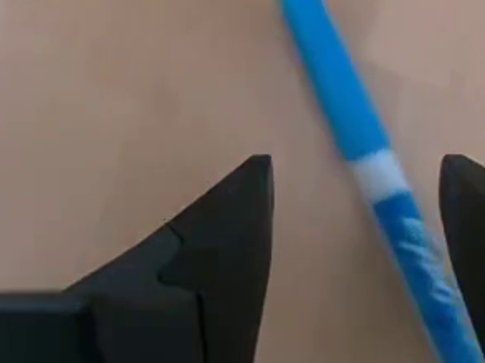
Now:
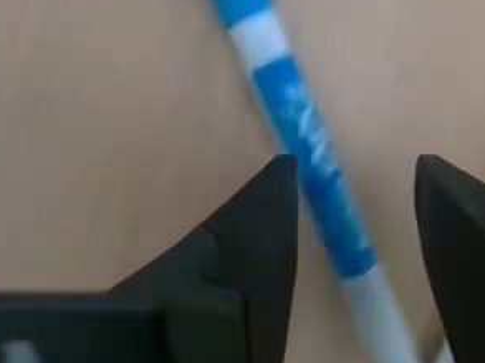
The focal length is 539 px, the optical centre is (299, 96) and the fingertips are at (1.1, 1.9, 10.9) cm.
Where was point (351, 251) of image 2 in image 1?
out of view
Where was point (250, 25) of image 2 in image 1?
[369, 162]
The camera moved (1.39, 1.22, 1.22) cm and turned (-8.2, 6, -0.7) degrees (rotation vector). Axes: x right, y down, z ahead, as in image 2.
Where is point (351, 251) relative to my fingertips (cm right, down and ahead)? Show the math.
In image 1: out of view, so can't triangulate
Depth ≈ 11.7 cm
Right of the camera = (x - centre x) * depth / focal length = (351 - 299) * 11.7 / 539 = 1.1 cm
Down from the camera = (y - centre y) * depth / focal length = (251 - 96) * 11.7 / 539 = 3.4 cm
From the fingertips = (right, down, depth) - fingertips = (1.1, 3.4, 11.7) - (1.1, 1.9, 10.9) = (0.0, 1.5, 0.8) cm
Between the fingers? maybe
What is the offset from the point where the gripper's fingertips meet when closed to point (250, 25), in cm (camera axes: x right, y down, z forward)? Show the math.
In image 1: (369, 162)
Lens distortion: small
Corrected for the turn = (369, 162) rotated by (8.2, -6, 0.7) degrees = (311, 85)
Shift in x = 311 - 250 = 61 px
Pixels from centre = 311 - 299 = 12 px
Depth = (focal length * move right - pixels from centre * move ahead) / shift = (539 * 1.39 - 12 * 1.22) / 61 = (749.21 - 14.64) / 61 = 734.57 / 61 = 12.0 cm
Right of the camera = (x - centre x) * depth / focal length = (250 - 299) * 12.0 / 539 = -1.1 cm
Down from the camera = (y - centre y) * depth / focal length = (25 - 96) * 12.0 / 539 = -1.6 cm
From the fingertips = (right, down, depth) - fingertips = (-1.1, -1.6, 12.0) - (1.1, 1.9, 10.9) = (-2.2, -3.5, 1.1) cm
Between the fingers? no
